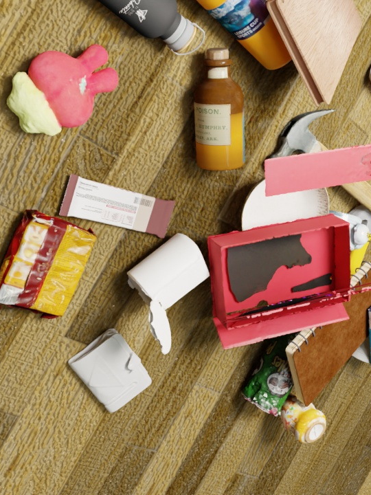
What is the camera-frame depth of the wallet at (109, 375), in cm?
91.0
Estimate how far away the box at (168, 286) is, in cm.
85.7
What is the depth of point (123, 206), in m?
0.84
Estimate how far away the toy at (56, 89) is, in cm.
74.2
